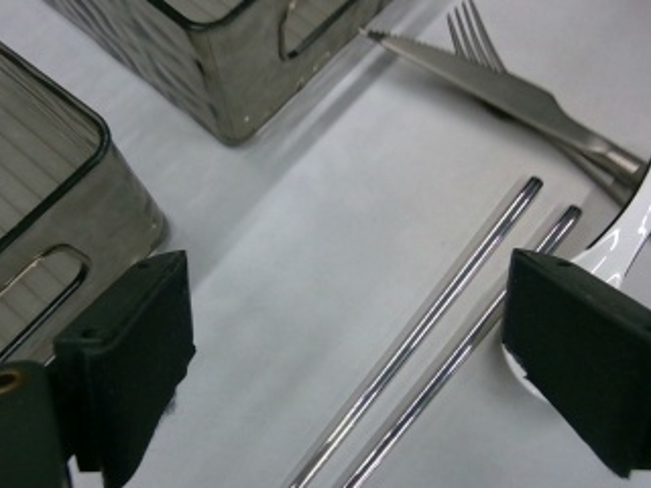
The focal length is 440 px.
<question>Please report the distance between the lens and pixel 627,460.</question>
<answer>About 73 mm</answer>
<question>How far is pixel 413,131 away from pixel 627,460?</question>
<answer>About 172 mm</answer>
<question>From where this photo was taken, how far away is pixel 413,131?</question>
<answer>About 219 mm</answer>
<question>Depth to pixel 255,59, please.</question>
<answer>About 169 mm</answer>
